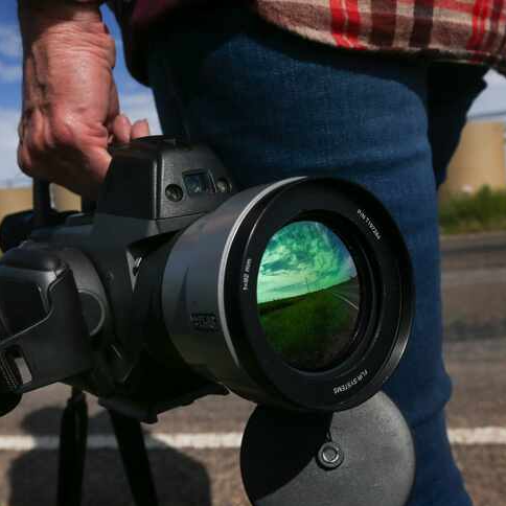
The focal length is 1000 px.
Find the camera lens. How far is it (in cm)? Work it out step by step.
Pixel: (308, 295)
Endpoints: (302, 221), (314, 370)
Apparent size = sqrt((314 - 302)**2 + (370 - 221)**2) = 149 px
True size ~ 7.8 cm
Depth = focal length * true size / apparent size = 1000 * 7.8 / 149 = 52.3 cm
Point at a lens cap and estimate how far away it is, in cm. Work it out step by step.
Pixel: (329, 472)
Endpoints: (244, 478), (413, 465)
Apparent size = sqrt((413 - 244)**2 + (478 - 465)**2) = 169 px
True size ~ 9.2 cm
Depth = focal length * true size / apparent size = 1000 * 9.2 / 169 = 54.4 cm
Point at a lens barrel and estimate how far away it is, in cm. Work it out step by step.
Pixel: (293, 294)
Endpoints: (161, 294), (412, 296)
Apparent size = sqrt((412 - 161)**2 + (296 - 294)**2) = 251 px
True size ~ 12.7 cm
Depth = focal length * true size / apparent size = 1000 * 12.7 / 251 = 50.6 cm
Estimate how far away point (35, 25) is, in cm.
63.3
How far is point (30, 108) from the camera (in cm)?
63.9
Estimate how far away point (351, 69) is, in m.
0.559
